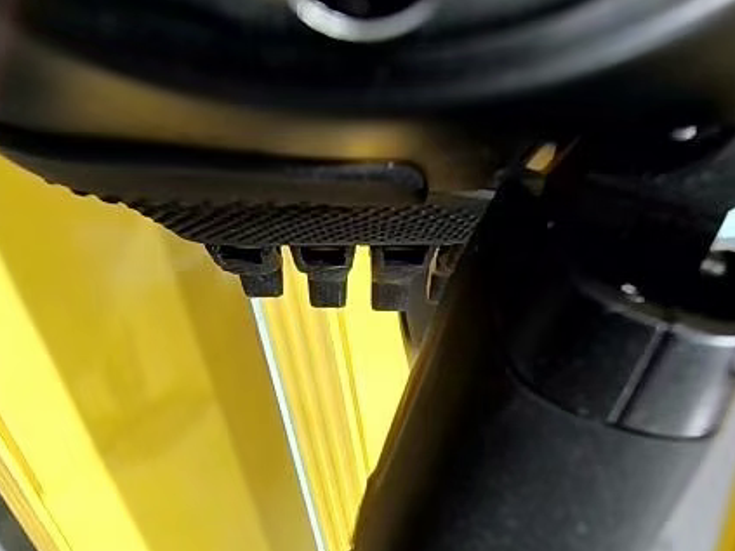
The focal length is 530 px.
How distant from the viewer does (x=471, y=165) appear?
6.4 centimetres

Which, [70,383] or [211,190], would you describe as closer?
[211,190]

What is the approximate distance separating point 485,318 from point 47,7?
0.05m

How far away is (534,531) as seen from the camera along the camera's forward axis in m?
0.06

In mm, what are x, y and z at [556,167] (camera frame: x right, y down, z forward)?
(22, -12, 63)

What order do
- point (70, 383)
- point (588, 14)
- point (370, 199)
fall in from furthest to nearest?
point (70, 383)
point (370, 199)
point (588, 14)

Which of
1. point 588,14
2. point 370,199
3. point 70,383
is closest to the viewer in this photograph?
point 588,14

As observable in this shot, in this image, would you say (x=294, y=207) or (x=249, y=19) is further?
(x=294, y=207)

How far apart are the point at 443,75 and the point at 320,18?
0.040ft

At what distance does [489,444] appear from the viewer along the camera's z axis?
6.1cm

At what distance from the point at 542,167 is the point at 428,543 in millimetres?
49

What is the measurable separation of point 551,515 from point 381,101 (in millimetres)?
52

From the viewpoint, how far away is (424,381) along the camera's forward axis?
68 millimetres

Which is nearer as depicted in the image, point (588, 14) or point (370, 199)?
point (588, 14)

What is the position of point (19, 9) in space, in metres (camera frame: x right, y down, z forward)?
(-0.030, -0.023, 0.048)

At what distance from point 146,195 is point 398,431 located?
0.05 metres

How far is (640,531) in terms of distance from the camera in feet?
0.20

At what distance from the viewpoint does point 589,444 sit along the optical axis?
2.30 inches

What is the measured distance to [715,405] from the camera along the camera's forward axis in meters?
0.06

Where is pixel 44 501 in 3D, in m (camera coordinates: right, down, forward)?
(-0.337, 0.234, 0.518)

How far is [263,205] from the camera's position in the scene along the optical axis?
0.259ft

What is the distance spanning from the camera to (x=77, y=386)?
1.843ft
